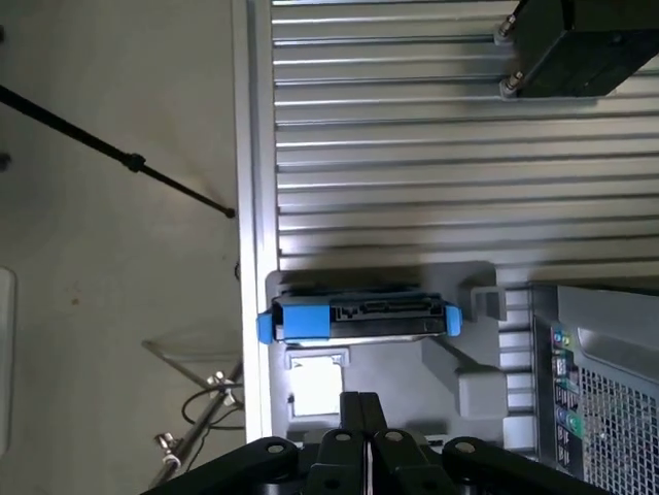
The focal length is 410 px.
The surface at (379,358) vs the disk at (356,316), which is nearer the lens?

disk at (356,316)

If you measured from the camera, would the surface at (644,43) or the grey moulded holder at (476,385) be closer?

grey moulded holder at (476,385)

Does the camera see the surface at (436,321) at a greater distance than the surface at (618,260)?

no

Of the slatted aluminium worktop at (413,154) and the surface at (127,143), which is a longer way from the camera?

surface at (127,143)

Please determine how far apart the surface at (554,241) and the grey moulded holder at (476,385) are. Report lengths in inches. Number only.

8.4

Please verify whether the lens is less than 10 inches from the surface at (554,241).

no

